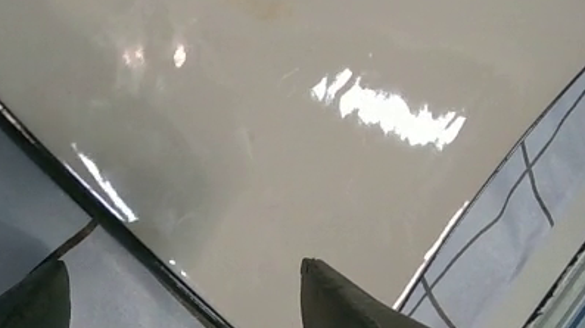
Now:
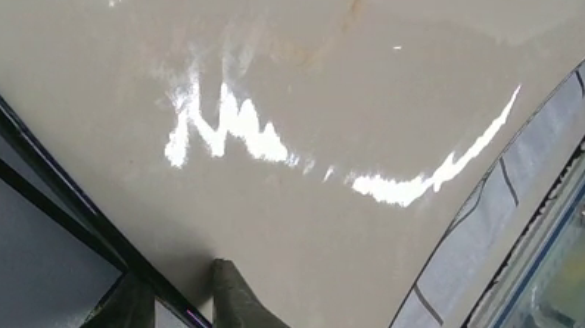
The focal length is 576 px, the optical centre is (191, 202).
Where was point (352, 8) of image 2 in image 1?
out of view
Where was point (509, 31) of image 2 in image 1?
[518, 36]
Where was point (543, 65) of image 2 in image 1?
[567, 76]
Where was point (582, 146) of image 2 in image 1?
out of view
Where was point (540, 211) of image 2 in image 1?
out of view
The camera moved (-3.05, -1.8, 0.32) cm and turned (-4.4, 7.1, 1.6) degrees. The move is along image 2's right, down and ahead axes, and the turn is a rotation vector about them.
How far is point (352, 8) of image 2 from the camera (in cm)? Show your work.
In image 1: out of view, so can't triangulate
Depth by eye ≈ 15.9 cm
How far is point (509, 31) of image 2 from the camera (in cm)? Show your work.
In image 1: (518, 36)
Lens distortion: small
With the camera's turn undone = (518, 36) rotated by (4.4, -7.1, -1.6) degrees = (431, -9)
Parallax in x = 431 - 509 = -78 px
Pixels from centre = 431 - 191 = 240 px
Depth = (focal length × move right - pixels from centre × move ahead) / parallax = (576 × (-3.05) - 240 × 0.32) / (-78) = (-1756.8 - 76.8) / (-78) = -1833.6 / (-78) = 23.5 cm
